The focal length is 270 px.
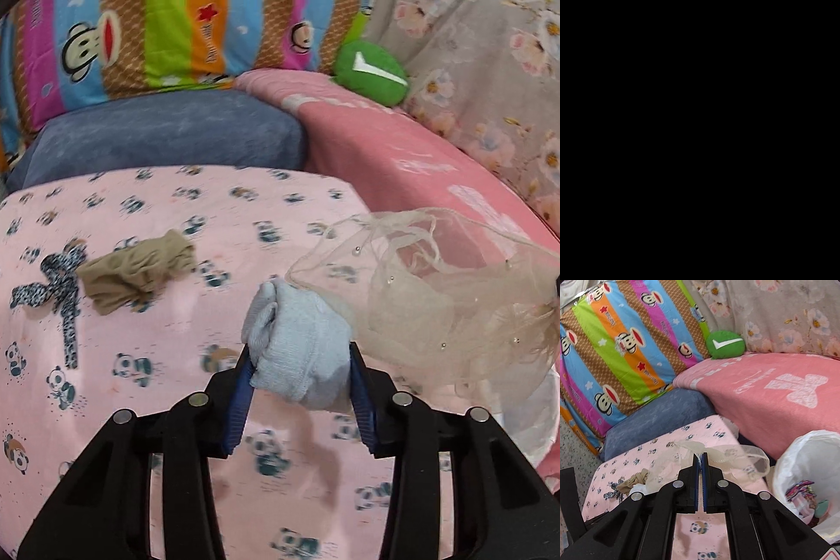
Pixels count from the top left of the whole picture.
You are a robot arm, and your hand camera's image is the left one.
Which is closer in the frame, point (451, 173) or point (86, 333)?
point (86, 333)

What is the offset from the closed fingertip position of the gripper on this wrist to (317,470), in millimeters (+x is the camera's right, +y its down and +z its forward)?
(15, 107, 28)

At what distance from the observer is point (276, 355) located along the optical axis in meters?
0.104

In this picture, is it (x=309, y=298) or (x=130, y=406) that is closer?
(x=309, y=298)

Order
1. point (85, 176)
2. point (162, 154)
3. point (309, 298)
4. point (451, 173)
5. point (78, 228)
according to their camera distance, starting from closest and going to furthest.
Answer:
point (309, 298), point (78, 228), point (85, 176), point (162, 154), point (451, 173)

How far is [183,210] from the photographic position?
0.298m

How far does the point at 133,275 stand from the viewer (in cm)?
18.5

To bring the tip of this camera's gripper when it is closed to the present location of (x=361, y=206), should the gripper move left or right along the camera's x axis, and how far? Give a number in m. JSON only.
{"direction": "right", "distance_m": 0.119}

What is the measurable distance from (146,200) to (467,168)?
86.2 cm

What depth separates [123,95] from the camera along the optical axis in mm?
566

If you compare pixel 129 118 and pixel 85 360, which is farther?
pixel 129 118

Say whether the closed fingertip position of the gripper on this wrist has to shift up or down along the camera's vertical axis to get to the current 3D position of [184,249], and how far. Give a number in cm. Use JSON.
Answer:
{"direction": "up", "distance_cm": 6.3}

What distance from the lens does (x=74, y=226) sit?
253 mm

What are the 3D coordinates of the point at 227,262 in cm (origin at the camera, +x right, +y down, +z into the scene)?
(-5.3, -1.8, 26.4)

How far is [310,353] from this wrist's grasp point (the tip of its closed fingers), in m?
0.023

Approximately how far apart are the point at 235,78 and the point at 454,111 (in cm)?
87.7

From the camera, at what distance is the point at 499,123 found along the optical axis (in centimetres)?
59.3

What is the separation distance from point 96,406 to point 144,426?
5.42 inches

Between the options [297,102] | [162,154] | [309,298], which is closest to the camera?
[309,298]

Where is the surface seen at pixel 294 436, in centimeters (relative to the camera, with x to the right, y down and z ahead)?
(0.9, 11.7, 17.4)

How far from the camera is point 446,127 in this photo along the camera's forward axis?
32.47 inches

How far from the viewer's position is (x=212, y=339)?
0.693ft

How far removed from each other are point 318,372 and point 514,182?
1112mm

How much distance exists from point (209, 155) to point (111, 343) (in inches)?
18.89

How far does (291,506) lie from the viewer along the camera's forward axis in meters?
0.138

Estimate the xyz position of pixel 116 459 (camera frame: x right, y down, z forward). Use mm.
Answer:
(-46, 48, 49)

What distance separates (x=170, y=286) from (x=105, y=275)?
0.220 feet
